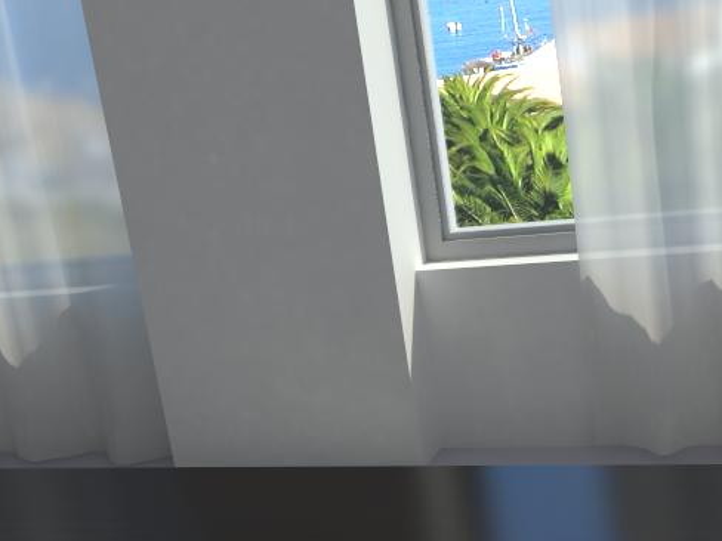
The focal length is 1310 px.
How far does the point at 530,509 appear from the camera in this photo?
0.95 metres

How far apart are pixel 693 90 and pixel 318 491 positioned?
223 cm

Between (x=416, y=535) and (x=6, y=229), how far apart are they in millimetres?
3046

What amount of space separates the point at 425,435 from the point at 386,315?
0.35 metres

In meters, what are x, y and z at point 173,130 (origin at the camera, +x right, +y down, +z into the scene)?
(-0.49, -0.36, 3.43)

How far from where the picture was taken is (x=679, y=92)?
9.99 feet

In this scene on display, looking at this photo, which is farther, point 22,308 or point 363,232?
point 22,308

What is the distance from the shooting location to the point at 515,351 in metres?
3.41

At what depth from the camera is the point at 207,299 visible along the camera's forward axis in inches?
139

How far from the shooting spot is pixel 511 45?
132 inches

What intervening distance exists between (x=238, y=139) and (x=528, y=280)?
0.82 metres

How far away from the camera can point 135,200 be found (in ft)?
11.6

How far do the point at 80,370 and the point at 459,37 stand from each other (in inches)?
58.8

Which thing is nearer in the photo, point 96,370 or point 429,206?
point 429,206

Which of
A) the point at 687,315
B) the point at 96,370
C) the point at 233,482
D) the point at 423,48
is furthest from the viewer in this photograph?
the point at 96,370

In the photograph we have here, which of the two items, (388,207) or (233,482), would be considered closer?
(233,482)

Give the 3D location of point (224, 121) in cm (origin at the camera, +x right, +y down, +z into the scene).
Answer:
(-35, -38, 338)

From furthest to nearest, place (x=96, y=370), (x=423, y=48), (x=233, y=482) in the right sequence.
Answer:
1. (x=96, y=370)
2. (x=423, y=48)
3. (x=233, y=482)

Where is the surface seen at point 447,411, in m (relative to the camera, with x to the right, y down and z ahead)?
(0.23, 0.38, 3.52)

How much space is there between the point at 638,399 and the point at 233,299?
1090mm

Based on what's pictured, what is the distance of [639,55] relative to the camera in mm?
3009

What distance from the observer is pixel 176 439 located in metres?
3.68

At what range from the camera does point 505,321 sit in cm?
340
